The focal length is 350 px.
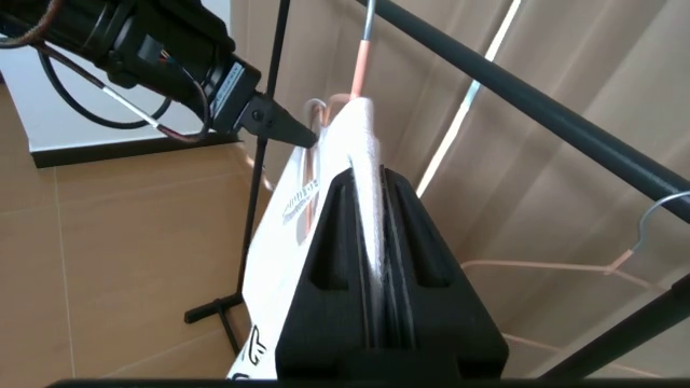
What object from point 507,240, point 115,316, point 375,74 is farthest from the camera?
point 115,316

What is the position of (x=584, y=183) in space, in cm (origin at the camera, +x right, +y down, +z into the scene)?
(37.6, -1.9, 54.1)

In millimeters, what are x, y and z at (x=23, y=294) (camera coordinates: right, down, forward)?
(-1086, 333, 1150)

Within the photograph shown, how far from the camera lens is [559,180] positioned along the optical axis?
57.1 cm

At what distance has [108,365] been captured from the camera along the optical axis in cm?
108.3

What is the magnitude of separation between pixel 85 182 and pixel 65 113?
32.3cm

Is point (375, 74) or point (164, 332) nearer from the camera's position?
point (375, 74)

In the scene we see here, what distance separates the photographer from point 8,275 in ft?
3.877

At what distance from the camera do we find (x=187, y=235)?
155.2 centimetres

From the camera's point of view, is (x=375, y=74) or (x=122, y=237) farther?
(x=122, y=237)

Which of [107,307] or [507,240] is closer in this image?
[507,240]

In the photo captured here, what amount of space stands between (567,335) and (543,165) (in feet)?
1.007

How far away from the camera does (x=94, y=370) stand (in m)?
1.058

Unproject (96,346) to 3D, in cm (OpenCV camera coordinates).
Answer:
(-80.8, 48.9, 111.0)

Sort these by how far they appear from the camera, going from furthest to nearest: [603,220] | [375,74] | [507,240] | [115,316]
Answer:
[115,316] → [375,74] → [507,240] → [603,220]

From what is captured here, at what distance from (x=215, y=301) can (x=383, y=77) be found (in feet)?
3.400

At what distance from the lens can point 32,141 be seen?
1432 millimetres

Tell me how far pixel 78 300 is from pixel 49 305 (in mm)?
79

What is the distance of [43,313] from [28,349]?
0.402 feet

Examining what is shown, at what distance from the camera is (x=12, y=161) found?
5.100ft

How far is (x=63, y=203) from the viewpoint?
1465 mm

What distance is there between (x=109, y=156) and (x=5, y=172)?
0.392 m

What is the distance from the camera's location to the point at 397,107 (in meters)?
0.842
